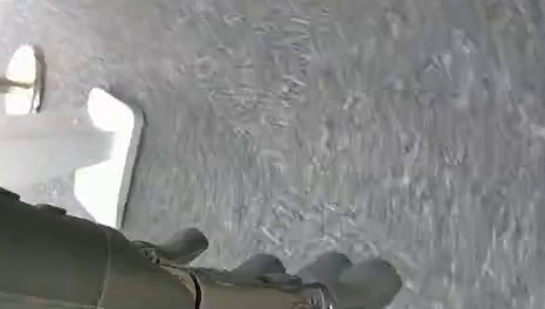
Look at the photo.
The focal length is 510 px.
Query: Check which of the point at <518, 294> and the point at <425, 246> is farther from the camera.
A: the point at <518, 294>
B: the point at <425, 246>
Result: B
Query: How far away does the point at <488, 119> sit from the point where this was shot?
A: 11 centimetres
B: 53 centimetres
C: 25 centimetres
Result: B
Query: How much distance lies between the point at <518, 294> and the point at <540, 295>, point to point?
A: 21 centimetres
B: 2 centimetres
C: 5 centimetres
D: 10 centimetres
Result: B
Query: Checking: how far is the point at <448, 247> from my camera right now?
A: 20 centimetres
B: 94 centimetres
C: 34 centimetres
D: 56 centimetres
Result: D
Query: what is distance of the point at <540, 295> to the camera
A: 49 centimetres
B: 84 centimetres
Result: A
